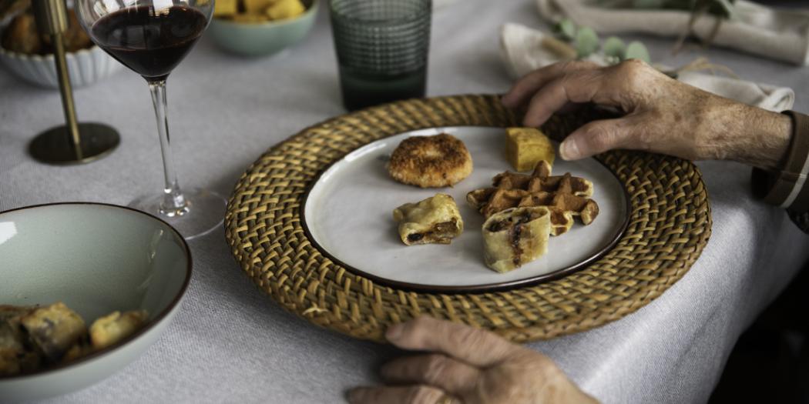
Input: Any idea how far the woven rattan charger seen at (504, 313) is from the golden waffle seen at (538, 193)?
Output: about 127 millimeters
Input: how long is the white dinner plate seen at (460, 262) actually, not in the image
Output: about 223 millimeters
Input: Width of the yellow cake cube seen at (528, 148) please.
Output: about 38 millimeters
